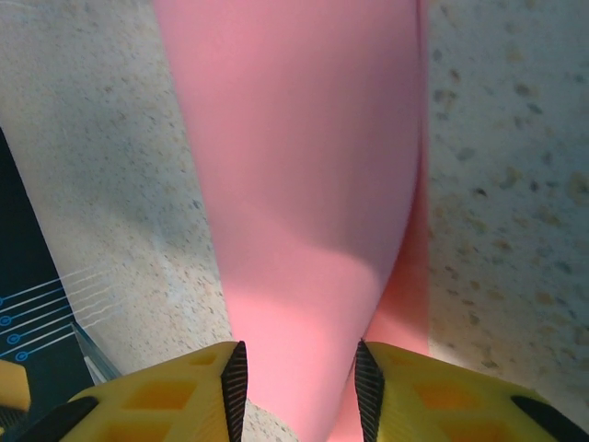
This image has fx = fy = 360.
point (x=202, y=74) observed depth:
129 mm
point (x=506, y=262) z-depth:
75 mm
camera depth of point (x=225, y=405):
72 mm
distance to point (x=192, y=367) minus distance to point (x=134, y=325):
-248 mm
